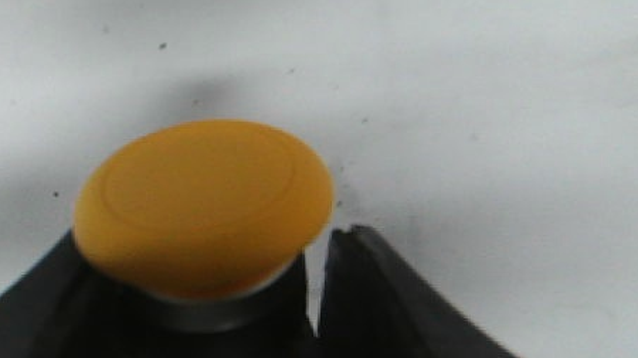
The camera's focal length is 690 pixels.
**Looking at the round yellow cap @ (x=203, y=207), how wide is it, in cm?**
Approximately 4 cm.

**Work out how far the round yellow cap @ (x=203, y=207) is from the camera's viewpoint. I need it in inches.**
Approximately 4 in.

